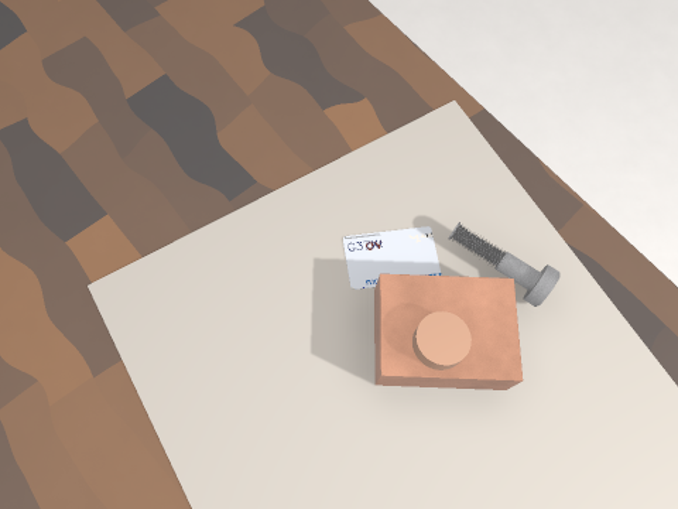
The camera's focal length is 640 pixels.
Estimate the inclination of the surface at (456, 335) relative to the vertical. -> 90°
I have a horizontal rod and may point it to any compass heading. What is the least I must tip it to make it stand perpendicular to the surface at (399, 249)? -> 90°
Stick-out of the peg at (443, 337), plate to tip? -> 2 cm
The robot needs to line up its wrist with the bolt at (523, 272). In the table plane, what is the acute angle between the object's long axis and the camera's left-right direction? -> 35°
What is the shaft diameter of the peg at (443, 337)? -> 4 cm
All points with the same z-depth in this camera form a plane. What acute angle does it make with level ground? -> 22°
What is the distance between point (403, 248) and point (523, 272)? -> 11 cm
